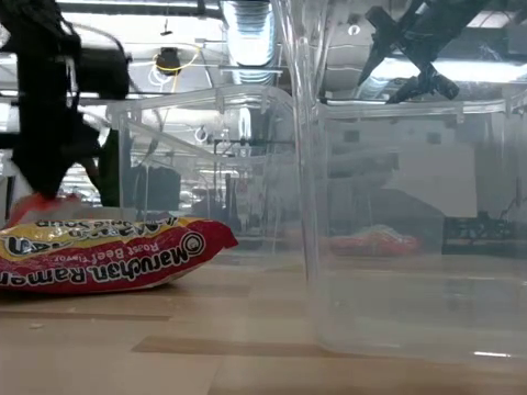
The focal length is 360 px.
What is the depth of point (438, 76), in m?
0.56
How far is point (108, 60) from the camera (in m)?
0.50
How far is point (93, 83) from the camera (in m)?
0.49
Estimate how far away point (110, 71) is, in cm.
49.7
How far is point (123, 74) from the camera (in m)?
0.51
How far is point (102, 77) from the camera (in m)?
0.49
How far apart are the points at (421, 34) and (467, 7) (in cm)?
6.4
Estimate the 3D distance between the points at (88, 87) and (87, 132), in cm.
7.0
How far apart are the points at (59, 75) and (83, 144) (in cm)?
10.8
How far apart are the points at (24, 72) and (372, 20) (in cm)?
46.7
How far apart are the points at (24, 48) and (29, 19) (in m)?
0.04
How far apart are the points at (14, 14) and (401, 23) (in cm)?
54.1
